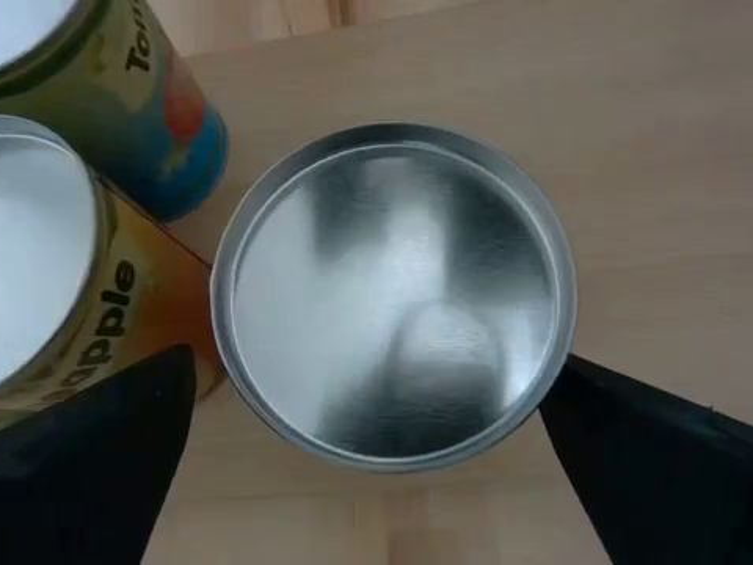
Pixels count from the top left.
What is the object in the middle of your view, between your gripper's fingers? A metal can
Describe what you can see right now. I see three metal cans from above on a light wooden surface, with my gripper's dark fingers on either side of the middle one.
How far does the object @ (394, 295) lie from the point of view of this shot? 98 mm
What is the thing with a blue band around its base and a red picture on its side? It is a can with a printed label that starts with "Tom".
